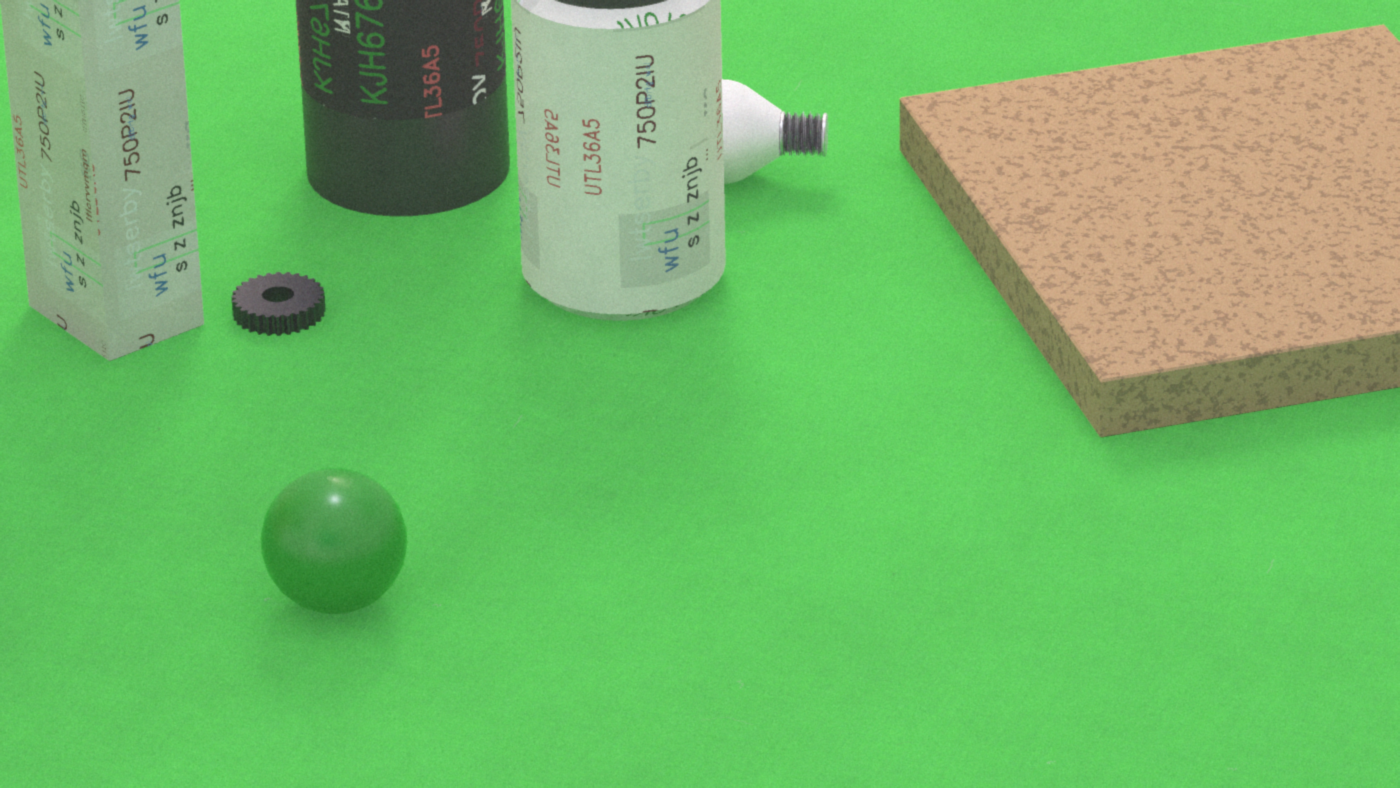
Input: Give an estimate of the distance between the gear at (x=278, y=303) and the ball at (x=333, y=540). Measure in feet.
Output: 0.7 feet
Input: Give an estimate of the distance between pixel (x=1196, y=445) and the box at (x=1187, y=222). Measure in feet.
Output: 0.4 feet
Input: Give an estimate of the distance between pixel (x=324, y=310) and pixel (x=142, y=295). Measure in feet.
Output: 0.2 feet
Input: Give an estimate of the distance between pixel (x=12, y=23) and pixel (x=118, y=298). Measure in feet.
Output: 0.3 feet
